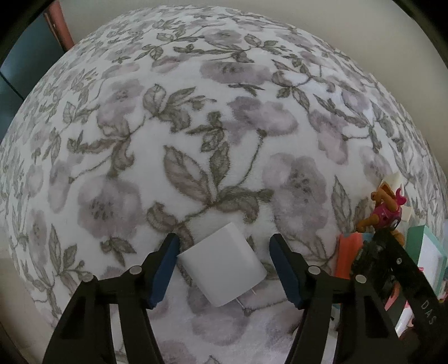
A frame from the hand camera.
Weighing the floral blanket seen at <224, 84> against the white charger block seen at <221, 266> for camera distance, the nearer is the white charger block.
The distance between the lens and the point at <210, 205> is 5.0 in.
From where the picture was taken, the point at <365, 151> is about 5.9 in away.
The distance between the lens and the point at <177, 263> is 4.6 in.
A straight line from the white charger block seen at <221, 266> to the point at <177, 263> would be 1.6 in long.
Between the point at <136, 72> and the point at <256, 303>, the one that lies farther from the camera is the point at <136, 72>.
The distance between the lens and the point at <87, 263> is 4.3 in.
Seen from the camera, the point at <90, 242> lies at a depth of 4.5 in.
